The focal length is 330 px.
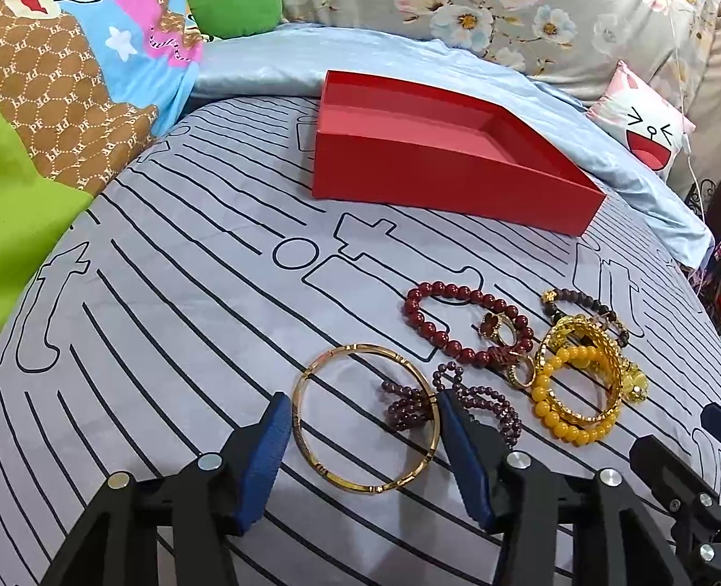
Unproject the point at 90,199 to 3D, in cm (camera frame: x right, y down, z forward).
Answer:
(-22.8, -8.3, 20.2)

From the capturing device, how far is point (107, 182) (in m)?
0.22

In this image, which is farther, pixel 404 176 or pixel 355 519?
pixel 404 176

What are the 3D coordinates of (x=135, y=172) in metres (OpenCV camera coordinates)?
(-0.187, -0.104, 0.216)

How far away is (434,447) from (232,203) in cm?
18.6

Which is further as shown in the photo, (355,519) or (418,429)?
(418,429)

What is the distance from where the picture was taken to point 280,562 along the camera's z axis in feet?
0.27

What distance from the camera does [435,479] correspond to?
0.360 feet

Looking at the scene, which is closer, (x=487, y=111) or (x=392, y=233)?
(x=392, y=233)

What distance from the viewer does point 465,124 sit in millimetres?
389

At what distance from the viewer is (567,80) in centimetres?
86.1

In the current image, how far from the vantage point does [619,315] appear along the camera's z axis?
0.19 metres

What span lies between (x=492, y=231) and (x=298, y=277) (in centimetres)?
14.5

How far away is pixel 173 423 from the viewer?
0.11 metres

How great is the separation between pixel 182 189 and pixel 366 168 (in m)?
0.13

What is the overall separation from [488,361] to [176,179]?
0.799 ft

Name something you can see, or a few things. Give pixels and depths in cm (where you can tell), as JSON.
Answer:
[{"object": "thin gold bangle", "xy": [366, 417]}, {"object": "braided gold bangle", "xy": [585, 338]}, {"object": "yellow bead bracelet", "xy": [571, 397]}, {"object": "dark red bead bracelet", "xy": [464, 320]}, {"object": "folded pale blue blanket", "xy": [416, 65], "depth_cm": 53.4}, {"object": "bed", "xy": [174, 312], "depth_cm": 13.9}]

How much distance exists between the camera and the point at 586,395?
0.14m
